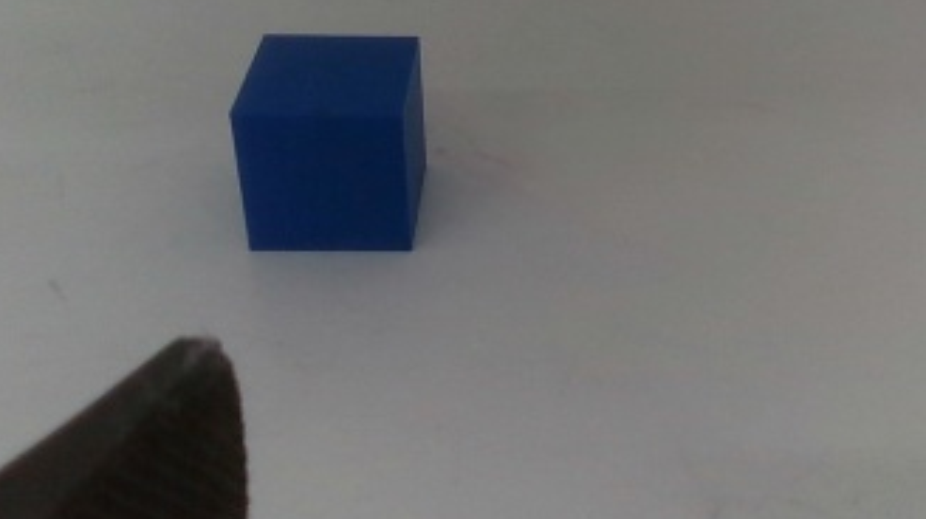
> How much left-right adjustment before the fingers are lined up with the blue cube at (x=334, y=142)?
Something like 7.8cm to the left.
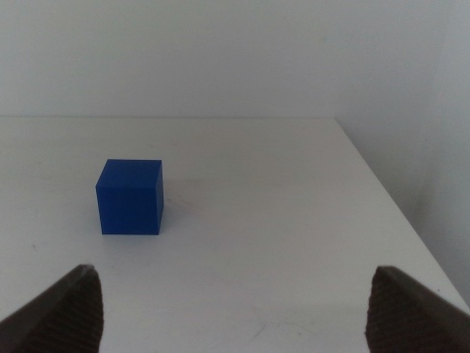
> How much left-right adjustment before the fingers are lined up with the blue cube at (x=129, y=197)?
Something like 8.2cm to the left.
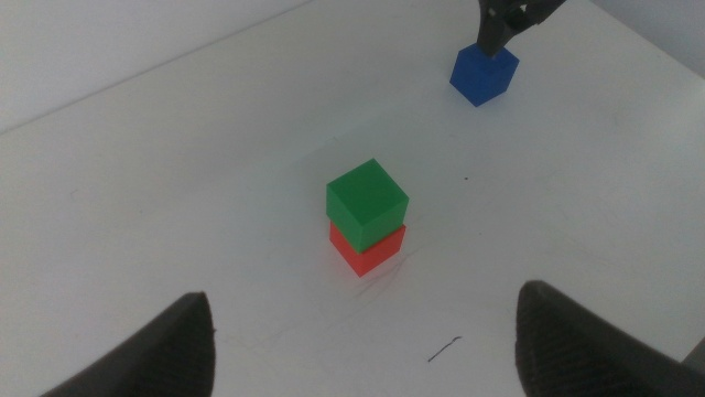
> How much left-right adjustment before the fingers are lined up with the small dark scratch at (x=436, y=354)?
Something like 7.2cm to the right.
